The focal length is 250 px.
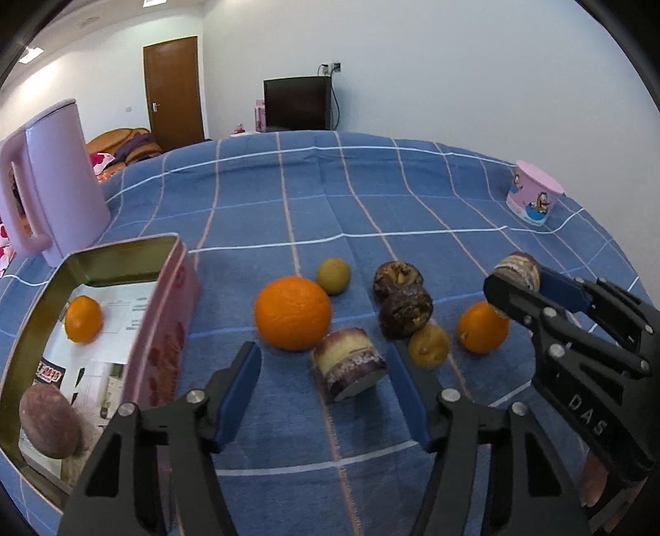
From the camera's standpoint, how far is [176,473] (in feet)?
0.132

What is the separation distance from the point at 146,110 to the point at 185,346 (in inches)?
168.71

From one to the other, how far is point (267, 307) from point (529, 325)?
0.139 meters

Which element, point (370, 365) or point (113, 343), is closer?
point (370, 365)

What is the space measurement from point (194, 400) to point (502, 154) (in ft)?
4.011

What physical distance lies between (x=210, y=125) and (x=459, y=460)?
14.638ft

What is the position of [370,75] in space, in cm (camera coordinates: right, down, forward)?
(27.3, -117.5, 105.8)

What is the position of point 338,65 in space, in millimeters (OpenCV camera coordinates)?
(101, -1376, 1164)

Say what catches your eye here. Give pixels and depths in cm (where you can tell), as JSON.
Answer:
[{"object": "open pink tin", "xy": [164, 330], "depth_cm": 12.4}, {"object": "brownish fruit", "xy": [49, 420]}, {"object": "greenish round fruit", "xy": [334, 275], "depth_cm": 17.9}, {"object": "pink kettle", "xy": [54, 185]}]

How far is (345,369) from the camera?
114 millimetres

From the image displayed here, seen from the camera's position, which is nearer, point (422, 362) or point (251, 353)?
point (251, 353)

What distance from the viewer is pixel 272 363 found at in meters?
0.145

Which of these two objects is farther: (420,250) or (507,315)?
(420,250)

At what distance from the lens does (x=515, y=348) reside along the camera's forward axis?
0.150m

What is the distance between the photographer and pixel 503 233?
26.6cm

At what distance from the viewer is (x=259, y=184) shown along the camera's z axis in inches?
12.15

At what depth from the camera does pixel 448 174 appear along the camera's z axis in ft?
1.144

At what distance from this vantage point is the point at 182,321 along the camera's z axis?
0.486ft
